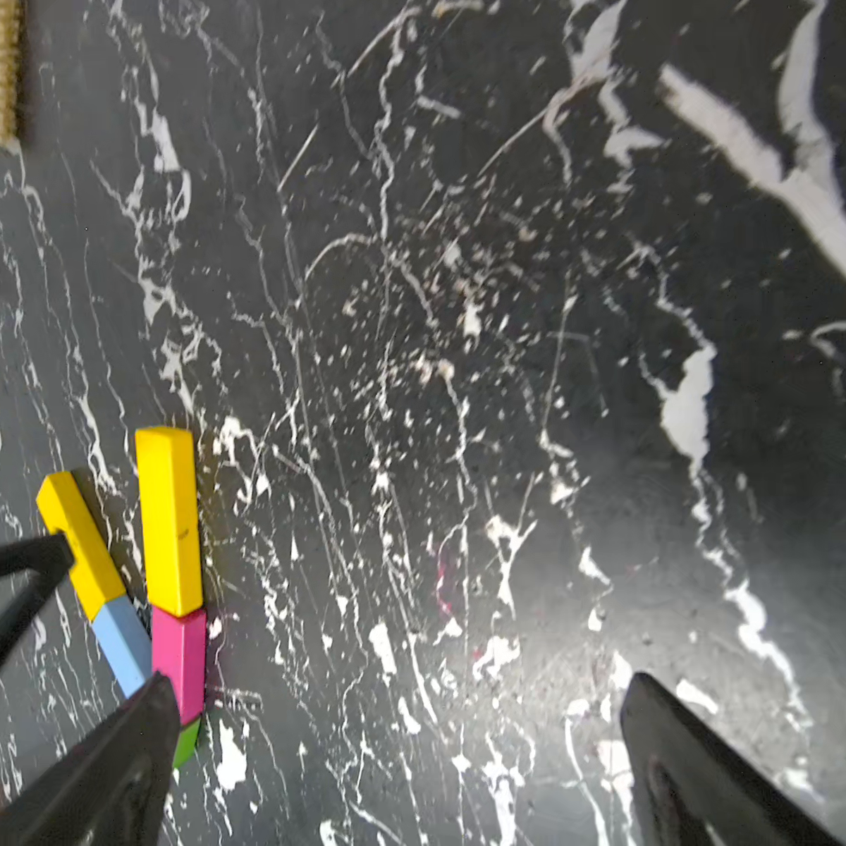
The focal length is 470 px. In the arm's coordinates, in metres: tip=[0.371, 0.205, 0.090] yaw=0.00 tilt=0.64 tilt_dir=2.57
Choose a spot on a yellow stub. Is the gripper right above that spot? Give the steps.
Yellow stub: at (166, 462)
Going straight down, the gripper lands at: (528, 561)
Offset right in the image ≈ -0.179 m
Offset up in the image ≈ 0.014 m
Image right, in the arm's axes = (cos(yaw), sin(yaw)) = (cos(0.00), sin(0.00)) = (1.000, 0.000)
Image up, in the arm's axes = (-sin(yaw), cos(yaw)) = (0.000, 1.000)
Move = offset right × image right + offset up × image up = -0.179 × (1.000, 0.000) + 0.014 × (0.000, 1.000) = (-0.179, 0.014) m
Goal = tip + move = (0.371, 0.205) + (-0.179, 0.014) = (0.192, 0.219) m
Length of the move = √((-0.179)² + 0.014²) = 0.180 m
Lined up (within 0.02 m)? 0.180 ≥ 0.02, so no
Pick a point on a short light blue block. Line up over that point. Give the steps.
Short light blue block: at (119, 629)
Going straight down, the gripper lands at: (528, 561)
Offset right in the image ≈ -0.242 m
Offset up in the image ≈ -0.090 m
Image right, in the arm's axes = (cos(yaw), sin(yaw)) = (cos(0.00), sin(0.00)) = (1.000, 0.000)
Image up, in the arm's axes = (-sin(yaw), cos(yaw)) = (0.000, 1.000)
Move = offset right × image right + offset up × image up = -0.242 × (1.000, 0.000) + (-0.090) × (0.000, 1.000) = (-0.242, -0.090) m
Goal = tip + move = (0.371, 0.205) + (-0.242, -0.090) = (0.129, 0.115) m
Length of the move = √((-0.242)² + (-0.090)²) = 0.258 m
Already lined up (within 0.02 m)? 0.258 ≥ 0.02, so no
